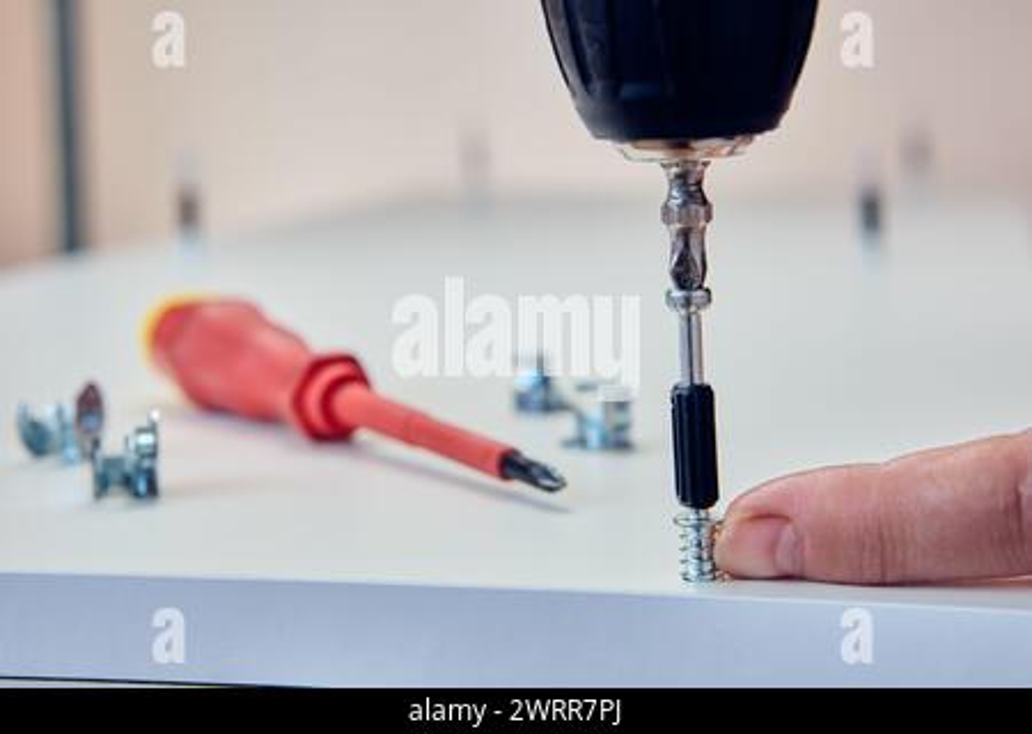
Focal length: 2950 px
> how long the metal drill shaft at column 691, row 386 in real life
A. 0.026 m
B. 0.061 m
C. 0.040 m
B. 0.061 m
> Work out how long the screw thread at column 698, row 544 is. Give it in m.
0.011 m
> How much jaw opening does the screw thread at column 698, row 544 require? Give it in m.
0.005 m
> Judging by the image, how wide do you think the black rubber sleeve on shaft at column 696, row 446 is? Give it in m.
0.006 m
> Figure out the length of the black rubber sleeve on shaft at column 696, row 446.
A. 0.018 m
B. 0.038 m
A. 0.018 m
